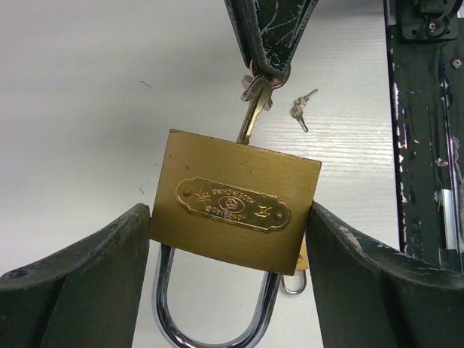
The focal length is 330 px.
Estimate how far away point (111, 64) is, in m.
0.424
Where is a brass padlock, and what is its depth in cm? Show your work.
Location: (235, 189)
Endpoints: (217, 259), (262, 79)
Apparent span = √((262 - 217)² + (259 - 79)²) = 186 px
True span ≈ 7.8 cm
Depth = focal length · true span / apparent span = 330 · 7.8 / 186 = 13.8 cm
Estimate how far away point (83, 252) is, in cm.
9.0
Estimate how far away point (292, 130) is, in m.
0.401
